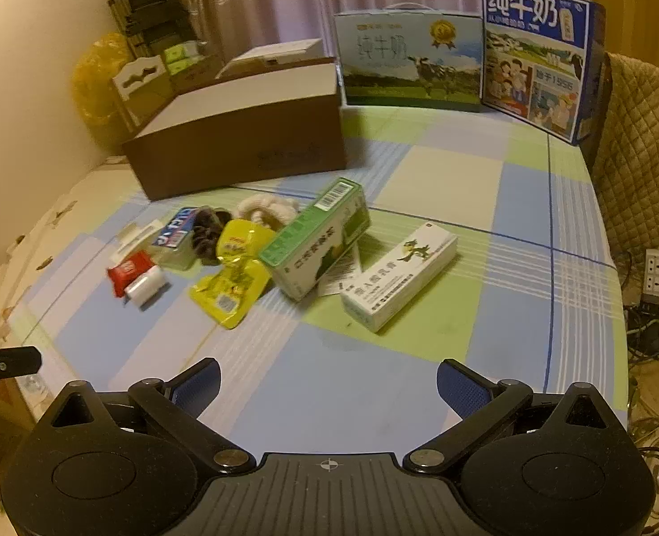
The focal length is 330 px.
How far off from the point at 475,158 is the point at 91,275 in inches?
23.44

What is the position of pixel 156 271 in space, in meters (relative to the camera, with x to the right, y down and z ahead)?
(-0.196, 0.002, 0.343)

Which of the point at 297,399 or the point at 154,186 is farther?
the point at 154,186

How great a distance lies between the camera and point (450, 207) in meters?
0.383

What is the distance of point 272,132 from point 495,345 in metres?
0.372

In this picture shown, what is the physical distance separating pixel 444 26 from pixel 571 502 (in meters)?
0.651

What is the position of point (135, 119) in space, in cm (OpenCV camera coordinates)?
(-88.3, -68.7, 123.2)

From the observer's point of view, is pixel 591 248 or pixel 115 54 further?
pixel 115 54

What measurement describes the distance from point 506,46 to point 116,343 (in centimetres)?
76.5

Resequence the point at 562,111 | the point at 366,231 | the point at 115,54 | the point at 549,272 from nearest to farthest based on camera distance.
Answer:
1. the point at 549,272
2. the point at 366,231
3. the point at 562,111
4. the point at 115,54

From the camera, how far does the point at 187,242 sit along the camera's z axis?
0.370m

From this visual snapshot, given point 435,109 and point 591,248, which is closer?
point 591,248

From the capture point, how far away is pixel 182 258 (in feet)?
1.200

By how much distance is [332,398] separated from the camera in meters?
0.245

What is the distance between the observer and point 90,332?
0.322m

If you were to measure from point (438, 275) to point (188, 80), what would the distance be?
1356 millimetres

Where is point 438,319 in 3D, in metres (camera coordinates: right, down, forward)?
(0.096, 0.045, 0.281)

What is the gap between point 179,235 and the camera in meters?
0.372

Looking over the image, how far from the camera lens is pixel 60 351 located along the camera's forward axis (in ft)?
1.007

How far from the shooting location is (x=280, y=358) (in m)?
0.276

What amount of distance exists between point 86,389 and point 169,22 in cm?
227.3

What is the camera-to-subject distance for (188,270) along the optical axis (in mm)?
371

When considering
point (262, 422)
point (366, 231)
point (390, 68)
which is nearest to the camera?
point (262, 422)
